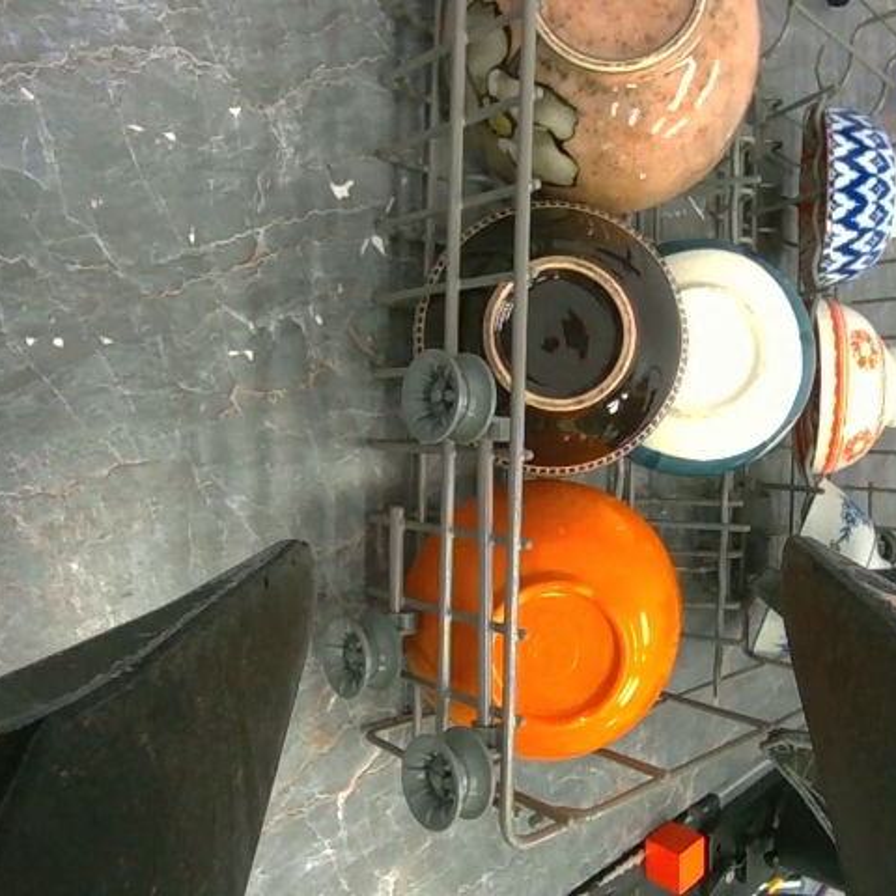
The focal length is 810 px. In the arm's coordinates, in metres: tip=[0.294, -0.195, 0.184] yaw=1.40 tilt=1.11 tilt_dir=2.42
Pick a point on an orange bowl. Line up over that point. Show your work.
Orange bowl: at (598, 579)
Going straight down, the gripper lands at: (169, 503)
Error right in the picture ≈ 0.119 m
Error up in the picture ≈ -0.031 m
Picture right, in the arm's axes = (cos(yaw), sin(yaw)) = (cos(1.40), sin(1.40)) = (0.170, 0.985)
Picture up, in the arm's axes = (-sin(yaw), cos(yaw)) = (-0.985, 0.170)
Move = error right * picture right + error up * picture up = 0.119 * (0.170, 0.985) + (-0.031) * (-0.985, 0.170) = (0.051, 0.112) m
Goal = tip + move = (0.294, -0.195) + (0.051, 0.112) = (0.345, -0.083) m
Distance to move = sqrt(0.051^2 + 0.112^2) = 0.123 m
Lined up to begin with (within 0.02 m)? 0.123 >= 0.02, so no
